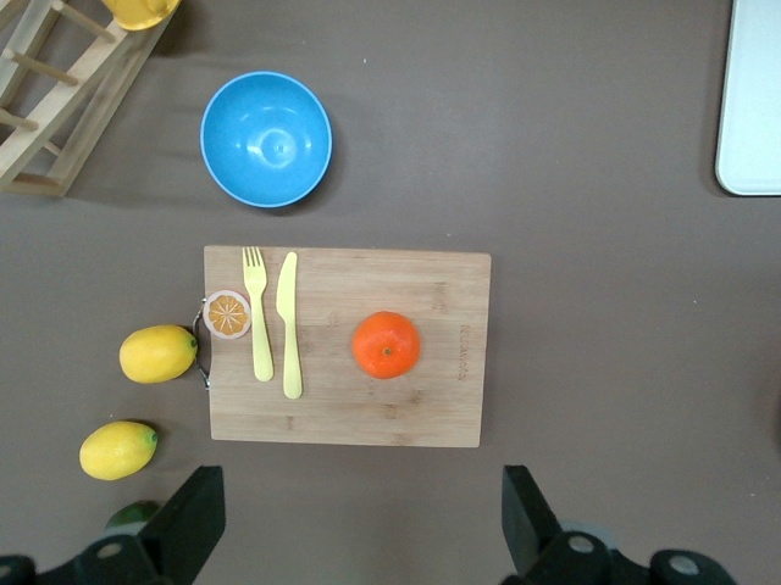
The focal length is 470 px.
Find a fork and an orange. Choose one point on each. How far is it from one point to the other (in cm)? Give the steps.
Fork: at (256, 279), depth ≈ 53.8 cm
Orange: at (386, 340), depth ≈ 49.7 cm
Offset in the image plane ≈ 16.2 cm
Depth offset = 53.8 − 49.7 = 4.1 cm
Distance = √(offset in the image plane² + depth offset²) = √(16.2² + 4.1²) = 16.7 cm
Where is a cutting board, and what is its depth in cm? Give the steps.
Position in the image: (430, 407)
Edges: (211, 341), (484, 351)
Span in the image = √((484 − 211)² + (351 − 341)²) = 273 px
True span ≈ 32.2 cm
Depth = focal length × true span ÷ span in the image = 470 × 32.2 ÷ 273 = 55.4 cm
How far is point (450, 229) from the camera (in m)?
0.549
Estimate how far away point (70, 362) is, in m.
0.572
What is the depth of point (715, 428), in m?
0.589
